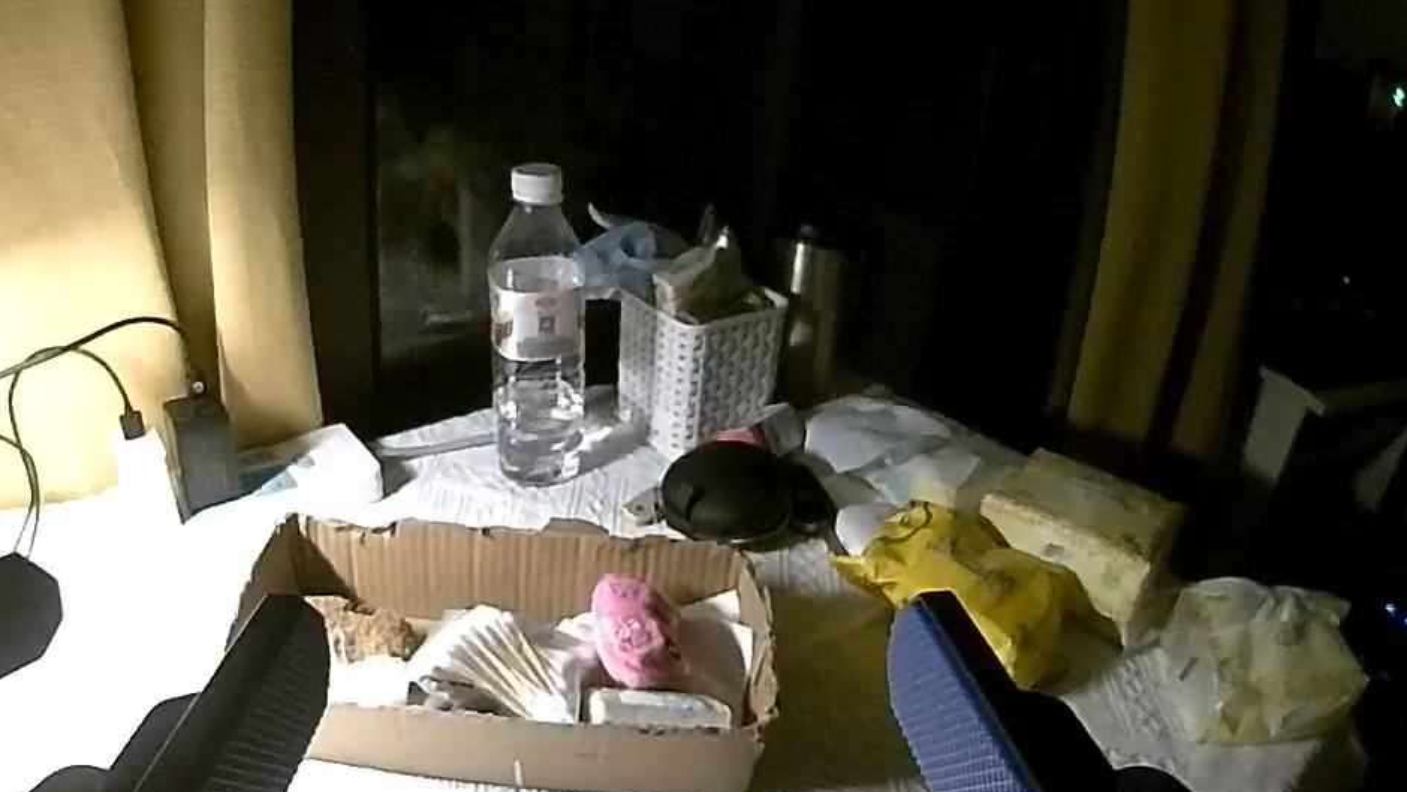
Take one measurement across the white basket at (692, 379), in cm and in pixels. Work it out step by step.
Physical size ≈ 12.1 cm
Edge pixels: (618, 373), (775, 370)
Size in the image = sqrt((775 - 618)^2 + (373 - 370)^2) = 157 px
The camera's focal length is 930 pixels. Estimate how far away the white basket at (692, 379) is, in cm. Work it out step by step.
Depth = focal length * physical size / size in the image = 930 * 12.1 / 157 = 71.7 cm
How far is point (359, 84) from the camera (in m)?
0.620
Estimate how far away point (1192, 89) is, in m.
0.734
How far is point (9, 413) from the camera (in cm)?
49.9
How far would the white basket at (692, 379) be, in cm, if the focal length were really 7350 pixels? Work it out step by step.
Depth = focal length * physical size / size in the image = 7350 * 12.1 / 157 = 566.5 cm
